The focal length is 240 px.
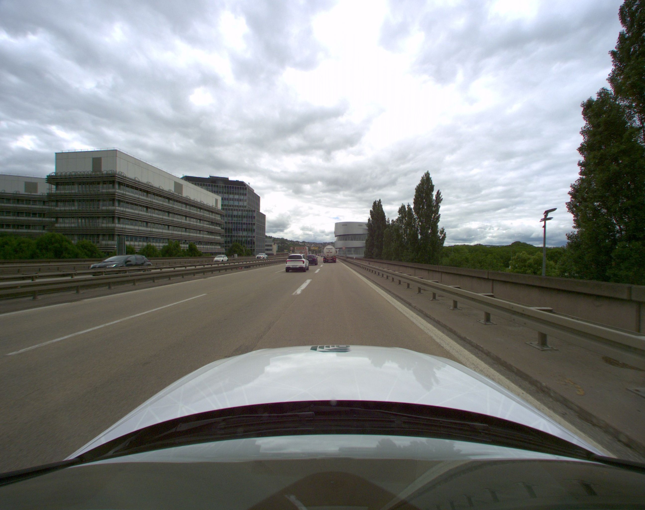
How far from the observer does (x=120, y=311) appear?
22.3ft

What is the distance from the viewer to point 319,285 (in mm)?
12207

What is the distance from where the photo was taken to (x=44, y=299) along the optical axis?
818 cm

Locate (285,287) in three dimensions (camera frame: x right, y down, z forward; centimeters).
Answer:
(-196, 159, 1130)

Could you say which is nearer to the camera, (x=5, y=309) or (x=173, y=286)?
(x=5, y=309)

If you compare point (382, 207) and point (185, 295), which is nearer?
point (185, 295)

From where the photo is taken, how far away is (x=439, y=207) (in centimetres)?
3935

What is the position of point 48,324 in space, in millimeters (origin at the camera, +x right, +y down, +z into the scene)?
(-6337, 1588, 5485)

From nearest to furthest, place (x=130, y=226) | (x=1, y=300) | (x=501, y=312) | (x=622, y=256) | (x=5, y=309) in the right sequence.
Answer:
(x=501, y=312), (x=5, y=309), (x=1, y=300), (x=622, y=256), (x=130, y=226)

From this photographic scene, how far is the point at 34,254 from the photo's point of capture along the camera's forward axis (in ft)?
93.9

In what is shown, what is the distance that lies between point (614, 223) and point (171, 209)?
93574 millimetres

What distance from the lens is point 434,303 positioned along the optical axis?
7.01 m

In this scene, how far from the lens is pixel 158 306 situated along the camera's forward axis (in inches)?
286

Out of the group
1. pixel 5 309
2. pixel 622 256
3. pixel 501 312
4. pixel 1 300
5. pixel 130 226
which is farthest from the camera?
pixel 130 226

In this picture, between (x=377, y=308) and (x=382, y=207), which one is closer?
(x=377, y=308)

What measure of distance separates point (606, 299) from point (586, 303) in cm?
32

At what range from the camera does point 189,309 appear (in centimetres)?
690

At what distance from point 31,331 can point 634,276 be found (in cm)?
2038

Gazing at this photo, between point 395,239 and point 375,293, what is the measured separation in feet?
147

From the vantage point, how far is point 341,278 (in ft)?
52.1

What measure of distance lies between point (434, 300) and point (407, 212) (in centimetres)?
3655

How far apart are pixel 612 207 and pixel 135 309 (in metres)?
19.5

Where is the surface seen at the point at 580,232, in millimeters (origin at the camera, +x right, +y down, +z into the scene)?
(13172, -1089, 12554)
